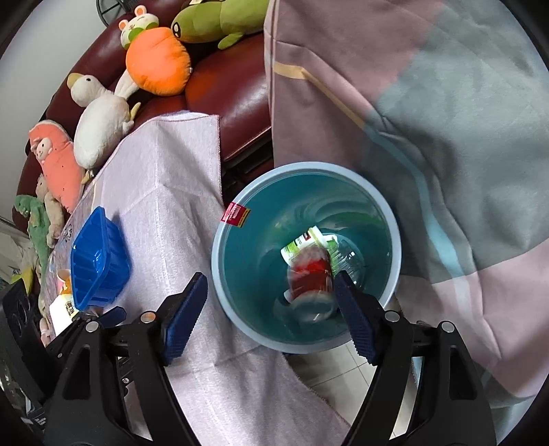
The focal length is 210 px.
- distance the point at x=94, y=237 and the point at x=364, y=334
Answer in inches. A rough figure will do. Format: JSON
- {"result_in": 16}
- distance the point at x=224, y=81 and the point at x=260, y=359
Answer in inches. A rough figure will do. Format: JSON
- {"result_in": 23}
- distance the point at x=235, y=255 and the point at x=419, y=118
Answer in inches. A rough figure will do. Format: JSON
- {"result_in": 11}
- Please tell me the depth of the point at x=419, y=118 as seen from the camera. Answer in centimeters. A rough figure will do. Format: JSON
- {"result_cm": 10}
